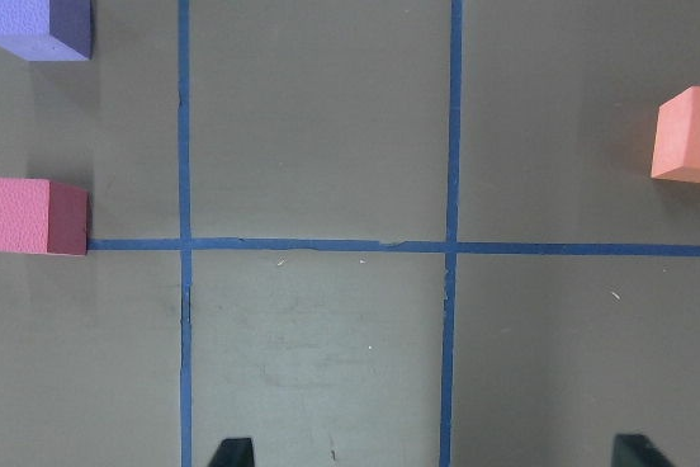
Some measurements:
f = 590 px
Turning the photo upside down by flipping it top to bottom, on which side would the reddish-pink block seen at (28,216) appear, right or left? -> Left
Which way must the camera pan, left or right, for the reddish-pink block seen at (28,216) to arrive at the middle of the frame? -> Left
